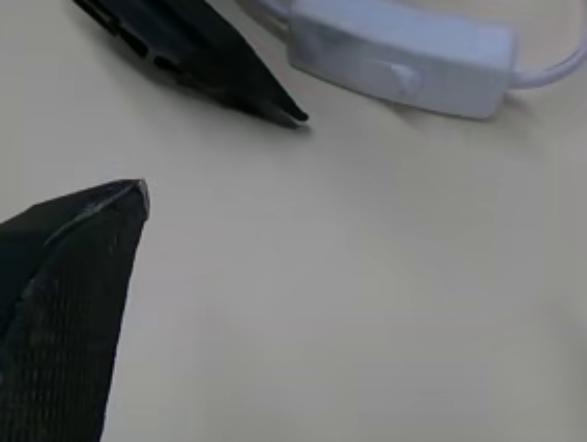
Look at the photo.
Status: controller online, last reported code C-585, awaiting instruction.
Estimate how far from the lens the spot at pixel (42, 21) is. [cm] Just the number.
=> 22.0
Report the depth value at the spot at pixel (517, 192). [cm] Just the number.
=> 21.0
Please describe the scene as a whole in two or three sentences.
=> The photo shows a plain, pale surface with a white inline switch and its cord near the top. Two dark, tapered gripper fingers extend into view from the left and upper left. The remainder of the surface appears empty.
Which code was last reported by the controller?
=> C-585
Let me check the distance from the switch near (402, 74) to the spot at pixel (350, 142). [cm] Just the number.
=> 2.4
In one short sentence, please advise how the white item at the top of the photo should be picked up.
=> Grip it gently by its plastic housing and avoid pulling on the cord.
How far is the switch near (402, 74) from where the picture was taken (cm)? Just the number.
=> 20.0
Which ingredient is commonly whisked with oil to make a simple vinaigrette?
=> Vinegar
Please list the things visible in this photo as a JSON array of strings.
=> ["white inline switch", "white cord", "black gripper fingers", "pale surface"]
